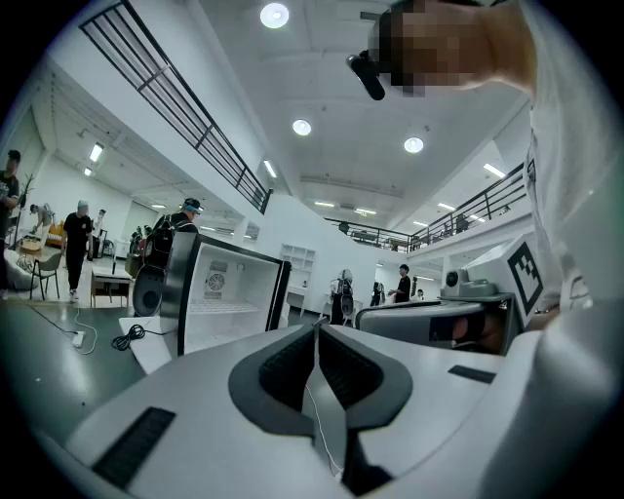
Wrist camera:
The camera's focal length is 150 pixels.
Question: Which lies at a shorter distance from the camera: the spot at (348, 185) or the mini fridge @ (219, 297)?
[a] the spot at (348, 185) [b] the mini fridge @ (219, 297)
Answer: b

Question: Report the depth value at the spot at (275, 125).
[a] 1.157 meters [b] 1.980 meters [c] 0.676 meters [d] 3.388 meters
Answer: d

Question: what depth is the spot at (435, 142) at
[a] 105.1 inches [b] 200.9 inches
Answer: a

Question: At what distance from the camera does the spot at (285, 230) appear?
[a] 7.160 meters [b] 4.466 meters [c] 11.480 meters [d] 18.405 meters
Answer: b

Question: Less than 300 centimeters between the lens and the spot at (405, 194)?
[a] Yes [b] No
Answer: b

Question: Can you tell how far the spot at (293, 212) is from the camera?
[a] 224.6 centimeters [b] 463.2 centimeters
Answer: b

